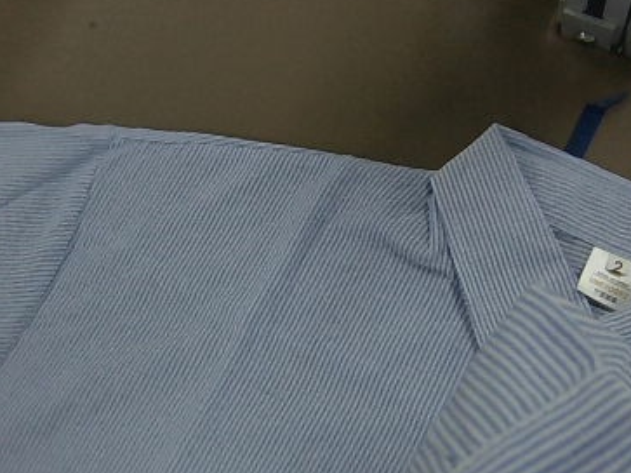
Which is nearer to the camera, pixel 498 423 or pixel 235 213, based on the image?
pixel 498 423

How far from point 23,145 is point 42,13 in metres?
0.085

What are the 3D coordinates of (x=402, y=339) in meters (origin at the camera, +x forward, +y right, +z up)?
(0.373, 0.041, -0.048)

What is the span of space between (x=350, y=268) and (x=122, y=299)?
4.63 inches

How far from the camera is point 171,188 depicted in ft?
1.394

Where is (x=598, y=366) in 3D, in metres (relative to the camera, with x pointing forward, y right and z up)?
(0.153, 0.055, -0.025)

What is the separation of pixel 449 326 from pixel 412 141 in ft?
0.318

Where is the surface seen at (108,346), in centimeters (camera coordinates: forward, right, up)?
(40.5, -10.3, -5.5)

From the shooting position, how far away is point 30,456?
395mm

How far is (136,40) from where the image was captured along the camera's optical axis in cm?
46.0

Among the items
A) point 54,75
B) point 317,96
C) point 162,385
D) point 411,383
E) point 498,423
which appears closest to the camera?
point 498,423

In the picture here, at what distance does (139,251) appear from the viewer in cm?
41.7

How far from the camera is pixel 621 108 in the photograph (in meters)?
0.390

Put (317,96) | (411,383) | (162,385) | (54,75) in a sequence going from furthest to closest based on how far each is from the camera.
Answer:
1. (54,75)
2. (317,96)
3. (162,385)
4. (411,383)

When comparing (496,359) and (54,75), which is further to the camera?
(54,75)

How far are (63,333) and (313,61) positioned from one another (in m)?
0.192

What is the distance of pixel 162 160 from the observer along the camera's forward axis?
0.429m

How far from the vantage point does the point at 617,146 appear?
1.263 ft

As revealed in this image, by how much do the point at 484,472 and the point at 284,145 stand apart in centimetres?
29.2

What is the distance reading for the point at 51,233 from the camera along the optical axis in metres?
0.430

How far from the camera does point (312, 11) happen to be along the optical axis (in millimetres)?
443

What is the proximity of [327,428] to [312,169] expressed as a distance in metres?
0.131

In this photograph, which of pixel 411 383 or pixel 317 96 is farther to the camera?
pixel 317 96
